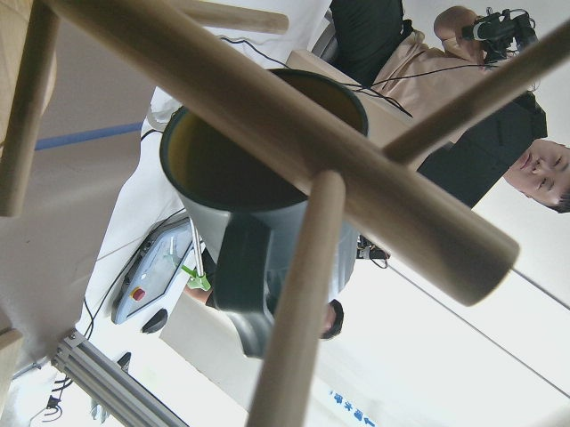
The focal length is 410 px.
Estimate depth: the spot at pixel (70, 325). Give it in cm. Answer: Approximately 61.8 centimetres
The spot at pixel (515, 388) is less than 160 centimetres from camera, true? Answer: Nope
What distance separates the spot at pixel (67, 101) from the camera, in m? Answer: Approximately 0.345 metres
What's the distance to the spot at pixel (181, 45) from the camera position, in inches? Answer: Approximately 4.7 inches
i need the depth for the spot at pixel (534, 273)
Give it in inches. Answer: Approximately 86.7 inches
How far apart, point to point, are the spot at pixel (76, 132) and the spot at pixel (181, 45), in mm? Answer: Approximately 302 millimetres
